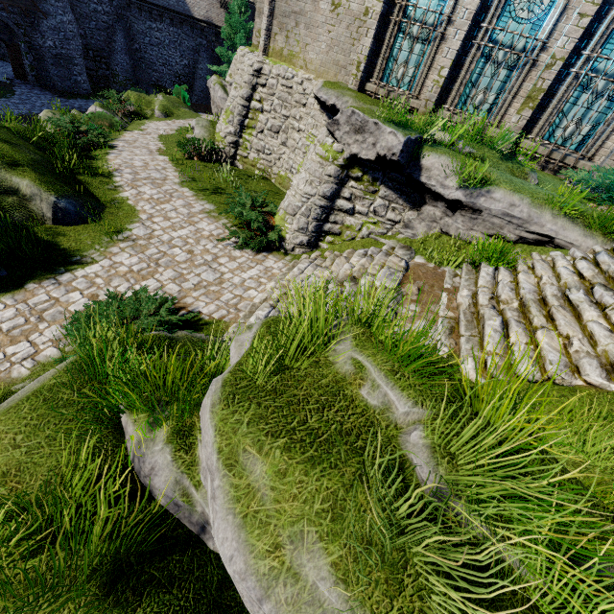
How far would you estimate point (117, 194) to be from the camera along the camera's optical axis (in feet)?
33.4

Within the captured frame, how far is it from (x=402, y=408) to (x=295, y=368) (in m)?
1.02

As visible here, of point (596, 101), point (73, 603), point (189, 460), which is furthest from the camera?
point (596, 101)

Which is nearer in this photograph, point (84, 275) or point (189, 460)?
point (189, 460)

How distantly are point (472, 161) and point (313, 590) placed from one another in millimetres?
9348

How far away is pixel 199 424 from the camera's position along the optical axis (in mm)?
3076

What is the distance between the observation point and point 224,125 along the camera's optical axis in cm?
1459

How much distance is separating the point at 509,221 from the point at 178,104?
2538 centimetres

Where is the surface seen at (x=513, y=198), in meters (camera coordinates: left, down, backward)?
(-4.89, -2.58, -7.26)

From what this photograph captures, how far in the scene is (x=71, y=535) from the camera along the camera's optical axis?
97.7 inches

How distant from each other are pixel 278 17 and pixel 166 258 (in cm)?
1166

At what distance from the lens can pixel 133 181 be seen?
10859mm

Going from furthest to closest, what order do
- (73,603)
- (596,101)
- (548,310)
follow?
(596,101) > (548,310) > (73,603)

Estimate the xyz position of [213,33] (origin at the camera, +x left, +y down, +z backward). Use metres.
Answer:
(9.41, -27.55, -30.88)

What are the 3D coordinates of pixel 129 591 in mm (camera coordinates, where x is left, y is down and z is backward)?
(1314, 2101, -2268)

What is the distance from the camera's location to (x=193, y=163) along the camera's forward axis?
13609 mm

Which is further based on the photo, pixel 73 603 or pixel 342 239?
pixel 342 239

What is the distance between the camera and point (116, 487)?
2664mm

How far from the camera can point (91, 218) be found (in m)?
8.84

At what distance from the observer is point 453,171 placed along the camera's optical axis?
780cm

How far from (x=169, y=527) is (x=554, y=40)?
14.5m

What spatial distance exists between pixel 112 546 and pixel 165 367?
5.46 ft

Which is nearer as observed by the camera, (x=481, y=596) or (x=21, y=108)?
(x=481, y=596)
